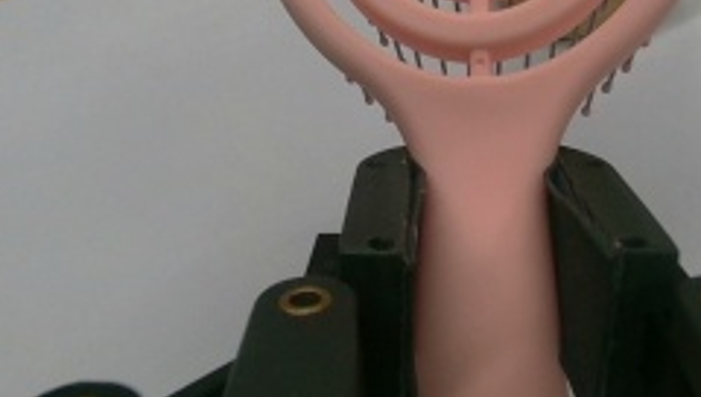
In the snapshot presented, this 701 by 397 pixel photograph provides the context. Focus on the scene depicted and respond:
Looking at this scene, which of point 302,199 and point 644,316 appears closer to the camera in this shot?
point 644,316

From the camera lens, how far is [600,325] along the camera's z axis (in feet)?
0.225

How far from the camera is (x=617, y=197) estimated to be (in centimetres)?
7.6

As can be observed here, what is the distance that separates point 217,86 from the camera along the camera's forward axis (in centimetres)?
28.3

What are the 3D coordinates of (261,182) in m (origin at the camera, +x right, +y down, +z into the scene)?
(-0.033, -0.006, 0.247)

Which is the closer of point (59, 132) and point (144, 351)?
point (144, 351)

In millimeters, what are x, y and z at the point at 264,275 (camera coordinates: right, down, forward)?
(-29, 26, 223)

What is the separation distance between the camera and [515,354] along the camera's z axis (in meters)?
0.081

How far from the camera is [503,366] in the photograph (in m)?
0.081

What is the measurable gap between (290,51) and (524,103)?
8.49 inches

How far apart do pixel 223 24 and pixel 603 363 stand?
27.4 cm

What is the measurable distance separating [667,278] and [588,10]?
3.9cm

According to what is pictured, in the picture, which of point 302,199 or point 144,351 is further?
point 302,199

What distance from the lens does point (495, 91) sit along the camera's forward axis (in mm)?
84

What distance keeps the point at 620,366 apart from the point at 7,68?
32.6cm

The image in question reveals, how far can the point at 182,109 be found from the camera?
0.913 ft

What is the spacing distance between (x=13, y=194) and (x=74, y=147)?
0.096 ft

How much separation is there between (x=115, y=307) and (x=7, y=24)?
194 millimetres

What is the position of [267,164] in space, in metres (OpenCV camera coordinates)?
(-0.032, -0.013, 0.251)

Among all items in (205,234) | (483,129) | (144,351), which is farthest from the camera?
(205,234)

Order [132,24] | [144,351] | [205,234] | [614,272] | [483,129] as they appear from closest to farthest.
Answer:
1. [614,272]
2. [483,129]
3. [144,351]
4. [205,234]
5. [132,24]

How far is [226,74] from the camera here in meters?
0.286

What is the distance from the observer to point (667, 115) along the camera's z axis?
0.745ft
